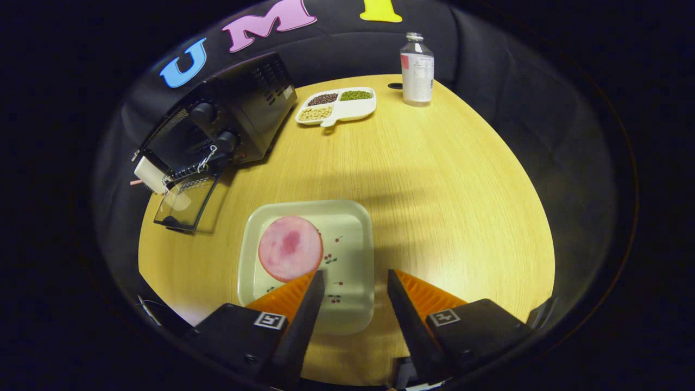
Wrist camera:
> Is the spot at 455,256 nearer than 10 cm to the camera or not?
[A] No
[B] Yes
[A] No
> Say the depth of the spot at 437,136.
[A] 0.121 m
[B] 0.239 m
[B] 0.239 m
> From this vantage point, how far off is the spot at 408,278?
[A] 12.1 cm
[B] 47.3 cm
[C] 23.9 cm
[A] 12.1 cm
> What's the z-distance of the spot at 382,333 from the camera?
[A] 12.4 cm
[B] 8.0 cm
[A] 12.4 cm
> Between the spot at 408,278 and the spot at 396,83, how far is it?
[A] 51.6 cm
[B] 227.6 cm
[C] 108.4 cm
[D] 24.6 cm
[A] 51.6 cm
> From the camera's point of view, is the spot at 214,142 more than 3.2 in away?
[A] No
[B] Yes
[B] Yes
